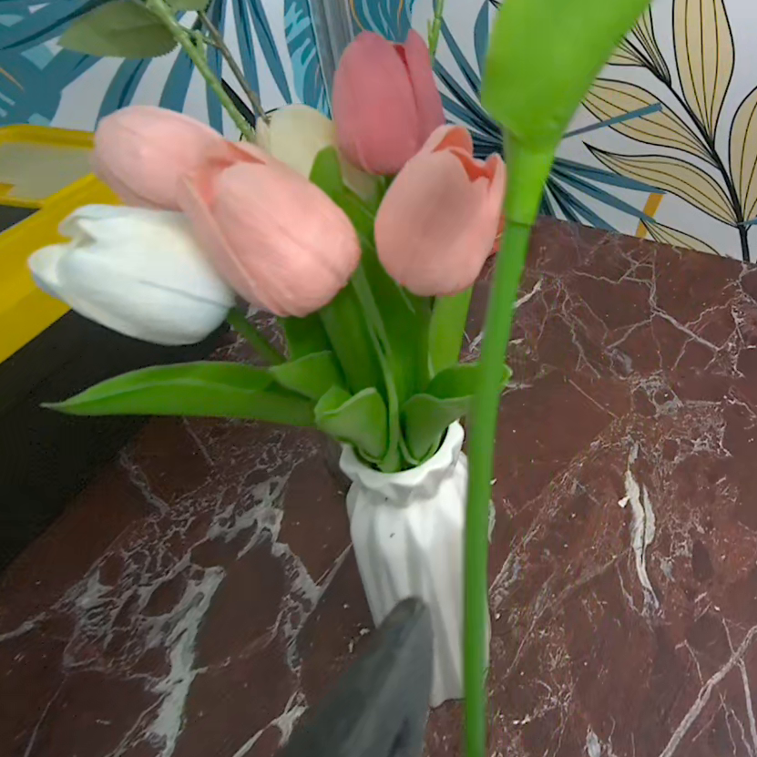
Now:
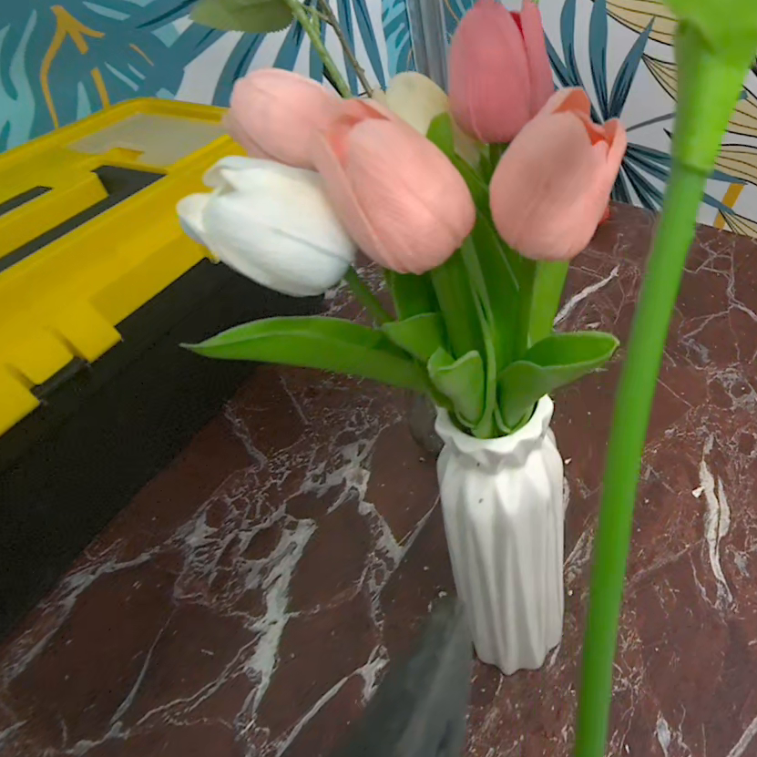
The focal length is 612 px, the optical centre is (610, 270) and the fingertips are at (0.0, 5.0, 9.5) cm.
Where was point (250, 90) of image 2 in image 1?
[116, 129]
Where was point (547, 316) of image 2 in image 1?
[452, 344]
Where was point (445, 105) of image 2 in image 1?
[332, 138]
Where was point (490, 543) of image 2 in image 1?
[405, 577]
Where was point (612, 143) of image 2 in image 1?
[494, 178]
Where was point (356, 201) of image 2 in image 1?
[228, 247]
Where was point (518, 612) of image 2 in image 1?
[440, 643]
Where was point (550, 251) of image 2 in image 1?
[437, 288]
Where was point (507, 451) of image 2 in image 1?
[416, 483]
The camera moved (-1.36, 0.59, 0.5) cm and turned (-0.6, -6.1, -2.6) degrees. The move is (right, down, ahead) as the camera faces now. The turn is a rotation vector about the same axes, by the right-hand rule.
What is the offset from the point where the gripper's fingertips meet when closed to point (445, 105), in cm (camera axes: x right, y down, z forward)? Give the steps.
Match in image 1: (332, 138)
Lens distortion: small
Corrected for the turn = (332, 138) rotated by (0.6, 6.1, 2.6) degrees = (413, 126)
Parallax in x = 413 - 445 = -32 px
Pixels from centre = 413 - 610 = -197 px
Depth = (focal length · move right - pixels from centre · move ahead) / parallax = (612 · (-1.36) - (-197) · 0.5) / (-32) = (-832.32 - (-98.5)) / (-32) = -733.82 / (-32) = 22.9 cm
Right of the camera ≈ -6.2 cm
Down from the camera ≈ -5.8 cm
Offset = (right, down, depth) - fingertips = (-6.2, -5.8, 22.9) - (0.0, 5.0, 9.5) = (-6.2, -10.8, 13.4) cm
If I closed now, would that point be between the fingertips? no
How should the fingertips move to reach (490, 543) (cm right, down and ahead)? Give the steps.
Match in image 1: (405, 577)
Lens distortion: small
Corrected for the turn = (405, 577) rotated by (0.6, 6.1, 2.6) degrees = (463, 552)
Parallax in x = 463 - 490 = -27 px
Pixels from centre = 463 - 610 = -147 px
Depth = (focal length · move right - pixels from centre · move ahead) / parallax = (612 · (-1.36) - (-147) · 0.5) / (-27) = (-832.32 - (-73.5)) / (-27) = -758.82 / (-27) = 28.1 cm
Right of the camera ≈ -5.5 cm
Down from the camera ≈ 11.7 cm
Offset = (right, down, depth) - fingertips = (-5.5, 11.7, 28.1) - (0.0, 5.0, 9.5) = (-5.5, 6.7, 18.6) cm
If I closed now, would that point be between the fingertips? no
